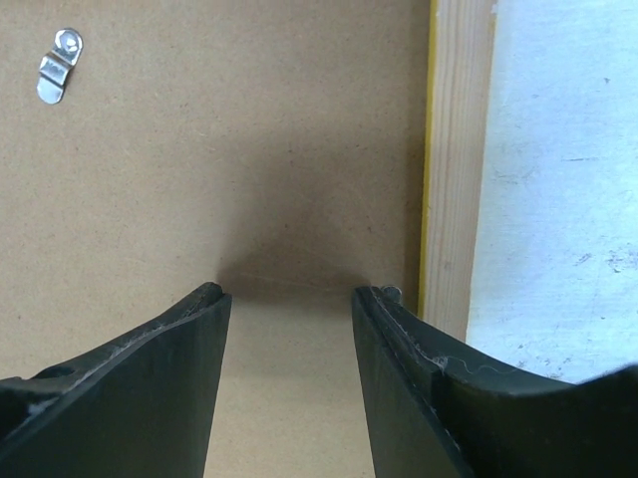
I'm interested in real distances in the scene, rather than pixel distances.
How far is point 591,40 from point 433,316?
9.5 centimetres

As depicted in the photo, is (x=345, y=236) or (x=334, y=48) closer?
(x=334, y=48)

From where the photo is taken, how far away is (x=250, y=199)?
0.471 feet

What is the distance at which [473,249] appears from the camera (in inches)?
5.61

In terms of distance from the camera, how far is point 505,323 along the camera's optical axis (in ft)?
0.54

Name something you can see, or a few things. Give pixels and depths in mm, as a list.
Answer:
- clip [59, 67]: 126 mm

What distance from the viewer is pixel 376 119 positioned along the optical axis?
133 mm

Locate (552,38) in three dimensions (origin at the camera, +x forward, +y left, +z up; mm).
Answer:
(125, -66, 57)

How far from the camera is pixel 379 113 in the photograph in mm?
132

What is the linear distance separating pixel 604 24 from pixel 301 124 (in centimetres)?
8.9

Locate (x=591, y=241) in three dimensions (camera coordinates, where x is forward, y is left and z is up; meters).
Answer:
(0.150, -0.092, -0.001)

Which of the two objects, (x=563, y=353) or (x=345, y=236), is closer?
(x=345, y=236)

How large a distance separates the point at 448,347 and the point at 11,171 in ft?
0.48

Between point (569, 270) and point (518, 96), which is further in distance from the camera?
point (569, 270)

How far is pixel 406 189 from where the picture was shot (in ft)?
0.46

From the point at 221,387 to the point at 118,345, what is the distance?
0.10 m

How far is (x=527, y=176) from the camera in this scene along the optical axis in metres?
0.14

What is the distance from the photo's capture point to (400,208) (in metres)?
0.14
